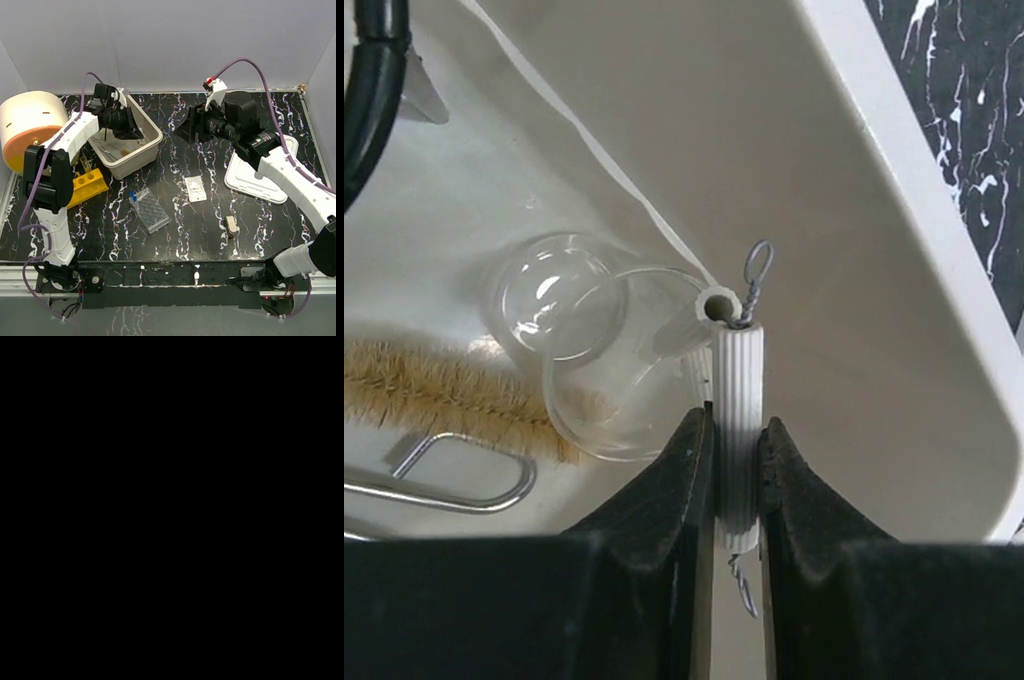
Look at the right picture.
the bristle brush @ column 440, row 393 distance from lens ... 21.4 centimeters
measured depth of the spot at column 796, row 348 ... 20.2 centimeters
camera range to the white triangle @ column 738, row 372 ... 12.3 centimeters
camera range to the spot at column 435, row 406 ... 21.4 centimeters
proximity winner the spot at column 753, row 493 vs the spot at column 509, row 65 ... the spot at column 753, row 493
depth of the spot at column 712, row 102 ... 11.4 centimeters
